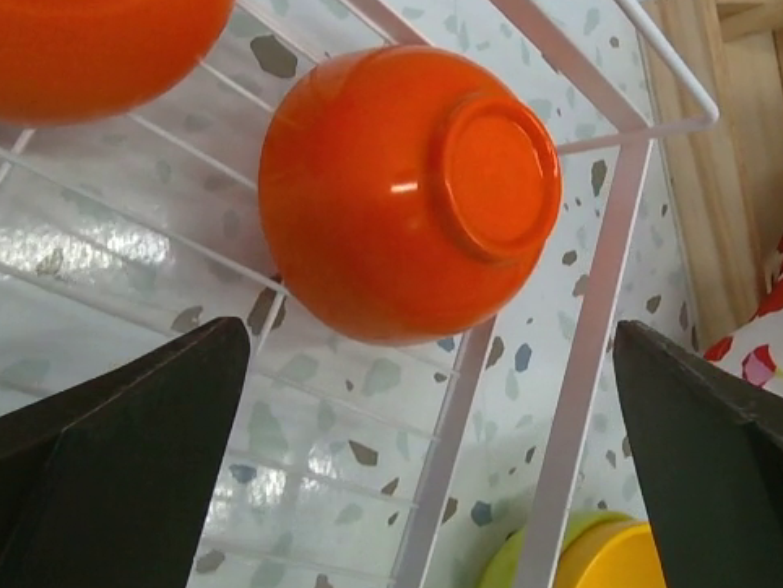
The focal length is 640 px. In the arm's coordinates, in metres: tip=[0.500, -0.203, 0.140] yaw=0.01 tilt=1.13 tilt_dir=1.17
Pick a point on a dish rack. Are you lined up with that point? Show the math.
Dish rack: at (57, 242)
Spot straight below the gripper: (230, 326)
Gap right in the picture ~ -0.060 m
Gap up in the picture ~ 0.028 m
Picture right, in the arm's axes = (cos(yaw), sin(yaw)) = (cos(0.01), sin(0.01)) = (1.000, 0.010)
Picture up, in the arm's axes = (-sin(yaw), cos(yaw)) = (-0.010, 1.000)
Move = gap right * picture right + gap up * picture up = -0.060 * (1.000, 0.010) + 0.028 * (-0.010, 1.000) = (-0.060, 0.027) m
New position = tip + move = (0.500, -0.203) + (-0.060, 0.027) = (0.440, -0.176) m
Length of the move = sqrt((-0.060)**2 + 0.027**2) = 0.066 m
Lined up (within 0.02 m)? 0.066 >= 0.02, so no
